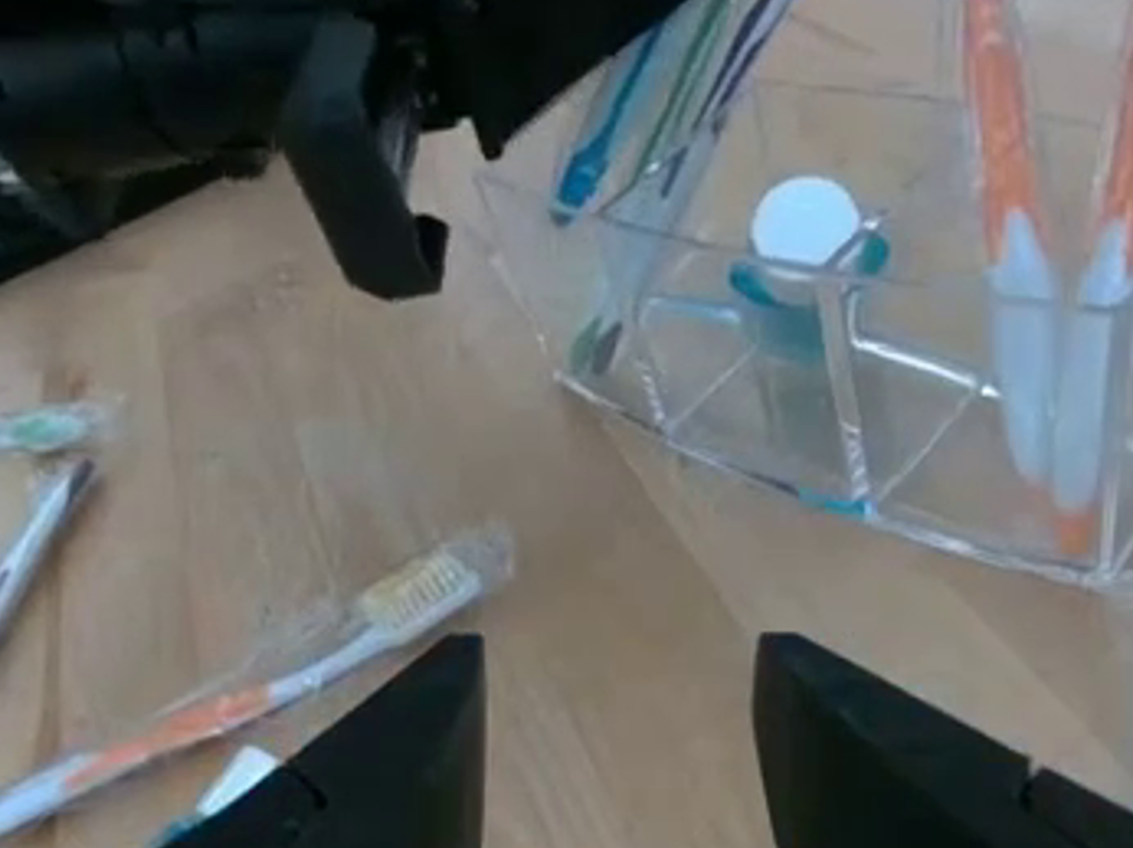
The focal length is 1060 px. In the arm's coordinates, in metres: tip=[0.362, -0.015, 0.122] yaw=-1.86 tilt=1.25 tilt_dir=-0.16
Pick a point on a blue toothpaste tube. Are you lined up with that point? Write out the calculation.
Blue toothpaste tube: at (803, 293)
Where the gripper would land if lowered straight down: below the image
Error right in the image ≈ 0.038 m
Error up in the image ≈ 0.132 m
Image right, in the arm's axes = (cos(yaw), sin(yaw)) = (cos(-1.86), sin(-1.86)) = (-0.285, -0.958)
Image up, in the arm's axes = (-sin(yaw), cos(yaw)) = (0.958, -0.285)
Move = error right * image right + error up * image up = 0.038 * (-0.285, -0.958) + 0.132 * (0.958, -0.285) = (0.116, -0.074) m
Target = tip + move = (0.362, -0.015) + (0.116, -0.074) = (0.478, -0.089) m
Distance to move = sqrt(0.116^2 + (-0.074)^2) = 0.138 m
Lined up (within 0.02 m)? 0.138 >= 0.02, so no
